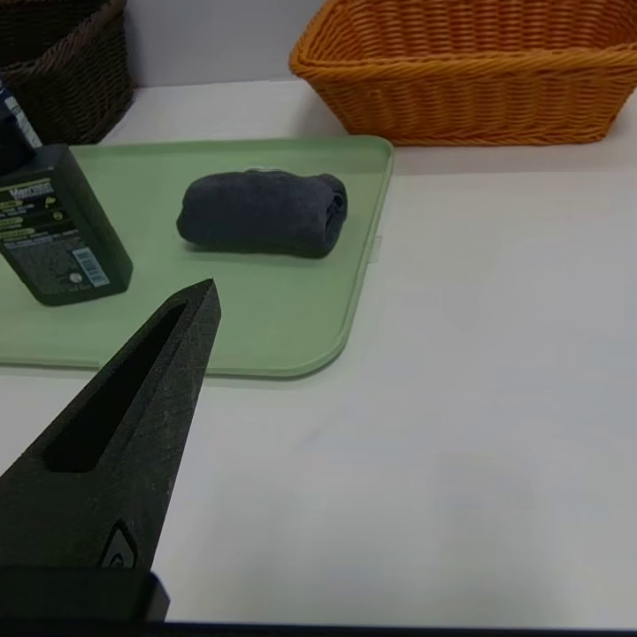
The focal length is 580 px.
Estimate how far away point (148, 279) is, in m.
0.415
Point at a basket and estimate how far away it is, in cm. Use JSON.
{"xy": [435, 72], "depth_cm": 42.2}
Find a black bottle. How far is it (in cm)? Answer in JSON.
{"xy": [26, 193], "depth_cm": 34.3}
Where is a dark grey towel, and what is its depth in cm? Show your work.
Location: (254, 211)
Opposite edges: (183, 205), (345, 216)
Apparent size = sqrt((345 - 183)^2 + (216 - 205)^2) = 162 px
Physical size ≈ 11.5 cm
Depth = focal length * physical size / apparent size = 580 * 11.5 / 162 = 41.2 cm
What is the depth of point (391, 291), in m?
0.381
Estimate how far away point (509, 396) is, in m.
0.312
